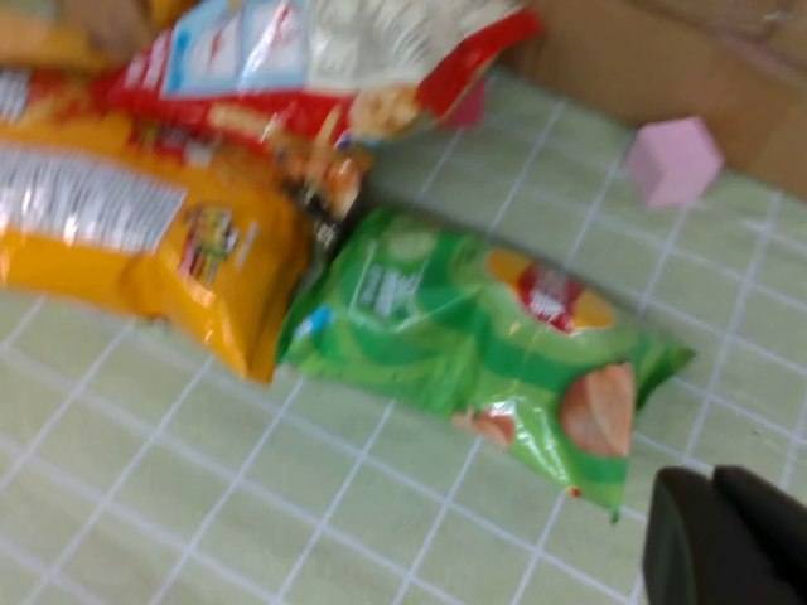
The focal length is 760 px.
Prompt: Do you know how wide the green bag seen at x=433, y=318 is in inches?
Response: 3.5 inches

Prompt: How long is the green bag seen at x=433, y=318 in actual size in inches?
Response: 6.0 inches

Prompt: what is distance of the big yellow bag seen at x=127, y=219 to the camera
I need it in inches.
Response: 14.3 inches

